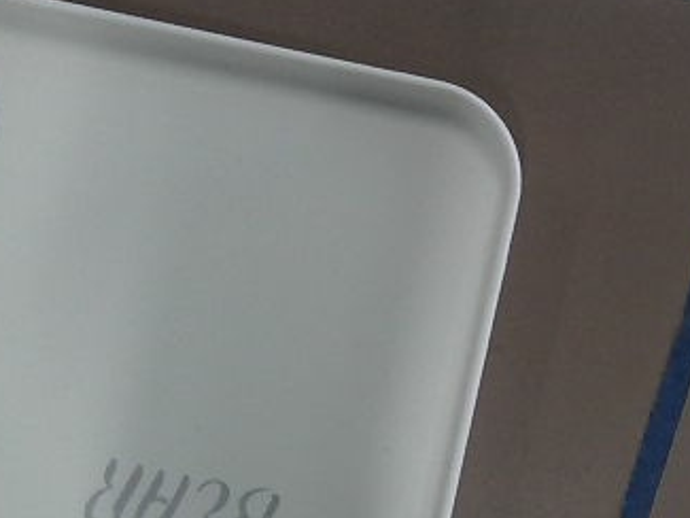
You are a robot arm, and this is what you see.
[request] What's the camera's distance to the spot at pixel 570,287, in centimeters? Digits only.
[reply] 32.8
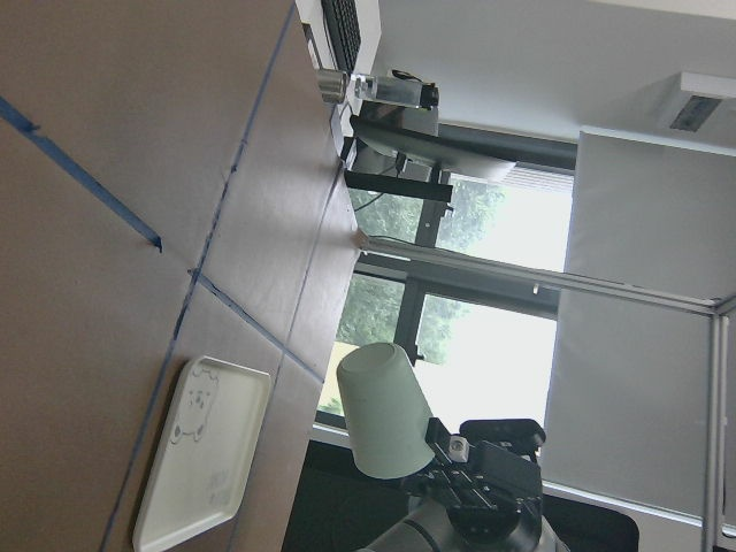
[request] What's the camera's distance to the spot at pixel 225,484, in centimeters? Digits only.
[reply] 80.8
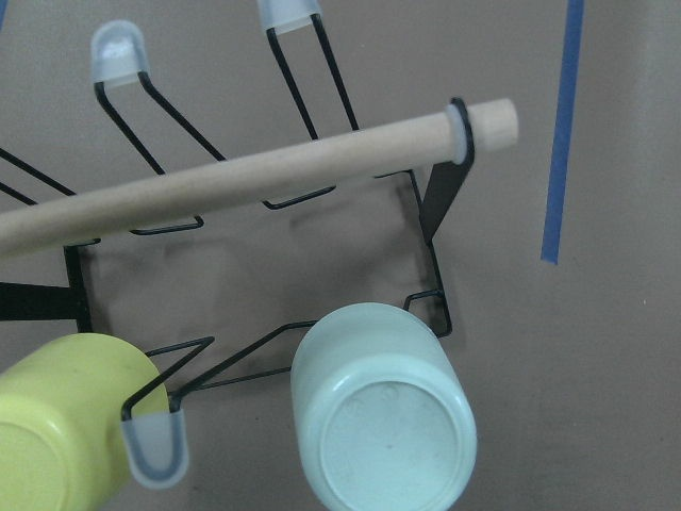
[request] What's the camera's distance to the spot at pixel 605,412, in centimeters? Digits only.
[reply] 29.6
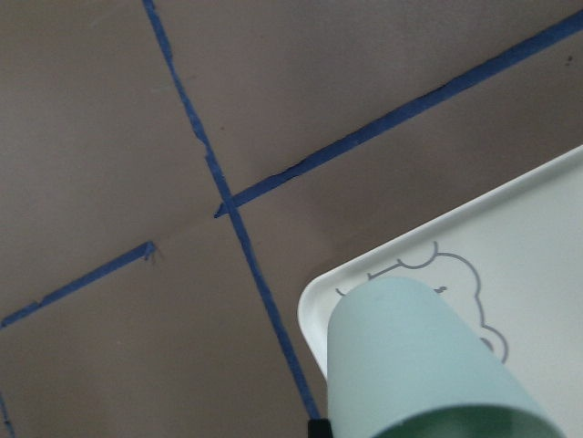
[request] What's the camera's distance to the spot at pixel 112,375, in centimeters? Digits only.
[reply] 41.4
